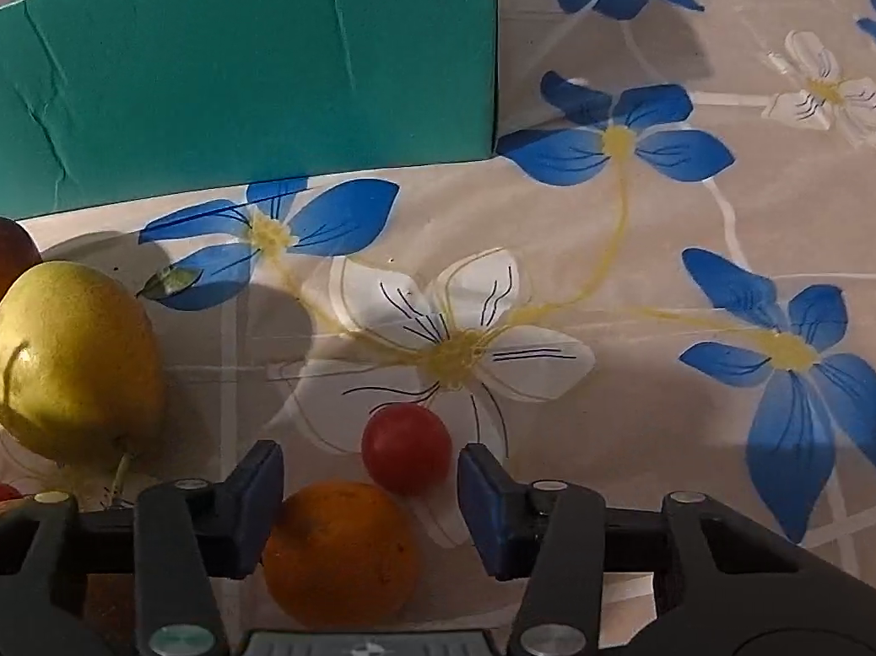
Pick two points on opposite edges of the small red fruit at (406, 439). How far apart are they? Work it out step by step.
Actual size ≈ 2.7 cm
Opposite edges: (406, 403), (406, 495)
Size in pixels = 495 - 403 = 92 px
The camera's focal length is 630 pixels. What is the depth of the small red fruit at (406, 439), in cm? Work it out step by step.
Distance from the camera = focal length · actual size / size in pixels = 630 · 2.7 / 92 = 18.5 cm
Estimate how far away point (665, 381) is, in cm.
19.0
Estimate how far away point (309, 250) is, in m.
0.236
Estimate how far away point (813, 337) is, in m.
0.190
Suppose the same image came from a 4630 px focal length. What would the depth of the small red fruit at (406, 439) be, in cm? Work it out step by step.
Distance from the camera = focal length · actual size / size in pixels = 4630 · 2.7 / 92 = 135.9 cm
